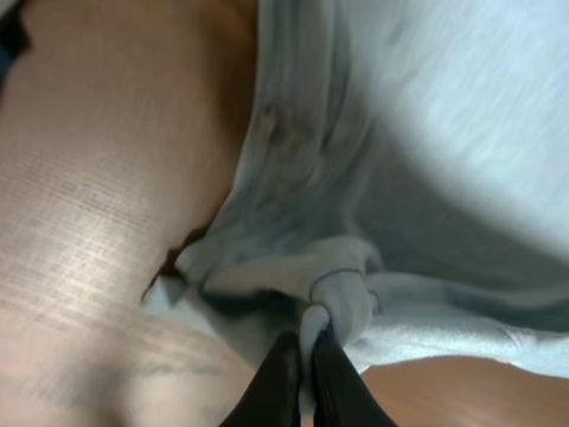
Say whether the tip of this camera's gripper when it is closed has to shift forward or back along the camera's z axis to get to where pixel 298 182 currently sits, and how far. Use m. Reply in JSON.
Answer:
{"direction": "forward", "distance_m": 0.133}

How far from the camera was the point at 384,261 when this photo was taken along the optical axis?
258 mm

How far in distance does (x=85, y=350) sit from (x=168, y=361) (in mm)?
46

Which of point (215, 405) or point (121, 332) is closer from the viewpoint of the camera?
point (121, 332)

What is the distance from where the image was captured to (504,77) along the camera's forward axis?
9.49 inches

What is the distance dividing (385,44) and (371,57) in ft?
0.038

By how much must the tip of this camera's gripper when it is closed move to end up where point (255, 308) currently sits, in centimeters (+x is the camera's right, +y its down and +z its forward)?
(-2.0, 1.8, 11.5)

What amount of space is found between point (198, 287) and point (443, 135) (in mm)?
181

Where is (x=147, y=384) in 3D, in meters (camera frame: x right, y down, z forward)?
(-0.083, 0.105, 0.239)

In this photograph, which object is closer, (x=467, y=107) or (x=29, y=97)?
(x=29, y=97)

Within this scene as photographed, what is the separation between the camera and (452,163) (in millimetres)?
253

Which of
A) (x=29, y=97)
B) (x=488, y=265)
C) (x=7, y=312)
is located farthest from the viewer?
(x=488, y=265)

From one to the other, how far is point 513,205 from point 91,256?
279 mm

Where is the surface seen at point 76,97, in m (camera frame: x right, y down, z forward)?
(-0.099, -0.055, 0.189)

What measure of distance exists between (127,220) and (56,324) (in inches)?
2.76

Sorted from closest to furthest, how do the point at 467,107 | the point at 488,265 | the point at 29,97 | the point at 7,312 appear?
the point at 29,97 → the point at 7,312 → the point at 467,107 → the point at 488,265

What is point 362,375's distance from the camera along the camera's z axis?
0.279 m

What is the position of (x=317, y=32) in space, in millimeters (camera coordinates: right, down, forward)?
(18, -97, 205)

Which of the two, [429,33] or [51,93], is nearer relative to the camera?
[51,93]

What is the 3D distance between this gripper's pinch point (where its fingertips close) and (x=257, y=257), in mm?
126

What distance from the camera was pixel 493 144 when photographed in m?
0.254

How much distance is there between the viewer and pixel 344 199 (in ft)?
0.783

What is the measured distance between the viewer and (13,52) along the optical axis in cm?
17.3

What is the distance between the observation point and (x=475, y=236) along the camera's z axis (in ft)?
0.893

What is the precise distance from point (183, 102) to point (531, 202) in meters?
0.251

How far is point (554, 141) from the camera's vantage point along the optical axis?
0.262m

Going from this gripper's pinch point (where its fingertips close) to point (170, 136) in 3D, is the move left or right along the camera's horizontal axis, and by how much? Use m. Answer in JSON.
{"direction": "left", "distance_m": 0.064}
